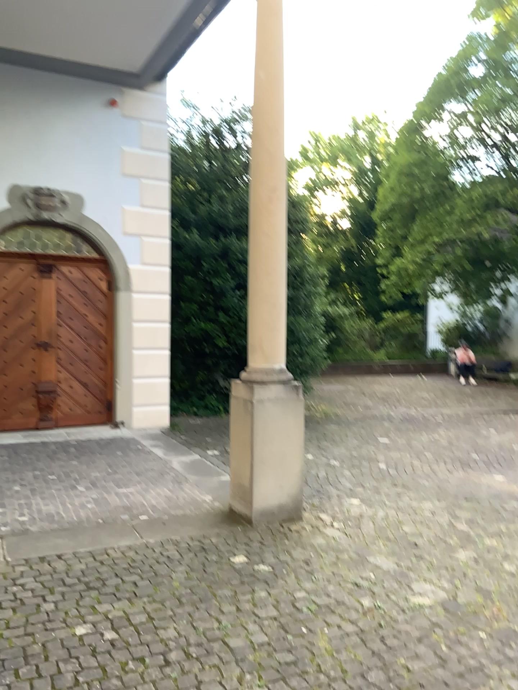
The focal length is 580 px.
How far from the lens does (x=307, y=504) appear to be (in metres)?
4.15

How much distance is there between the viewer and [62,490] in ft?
14.3

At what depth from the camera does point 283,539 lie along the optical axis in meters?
3.51

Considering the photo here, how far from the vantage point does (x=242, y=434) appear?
406 cm

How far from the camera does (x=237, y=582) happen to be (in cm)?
291

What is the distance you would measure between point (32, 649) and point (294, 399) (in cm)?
245

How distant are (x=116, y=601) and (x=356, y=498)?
207 centimetres

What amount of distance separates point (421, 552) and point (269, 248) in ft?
7.23

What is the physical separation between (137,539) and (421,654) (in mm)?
1807

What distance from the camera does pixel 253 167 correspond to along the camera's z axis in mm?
4047

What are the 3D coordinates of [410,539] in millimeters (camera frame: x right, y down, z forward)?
(925, 1226, 3502)

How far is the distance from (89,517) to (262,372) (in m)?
1.51

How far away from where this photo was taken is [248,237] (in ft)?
13.4

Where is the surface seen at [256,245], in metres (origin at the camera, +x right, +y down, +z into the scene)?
(-0.01, -0.65, 4.05)

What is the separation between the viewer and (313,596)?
109 inches

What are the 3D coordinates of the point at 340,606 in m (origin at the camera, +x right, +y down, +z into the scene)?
(0.38, 1.25, 2.68)

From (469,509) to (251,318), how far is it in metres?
2.03

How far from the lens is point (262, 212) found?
13.3ft
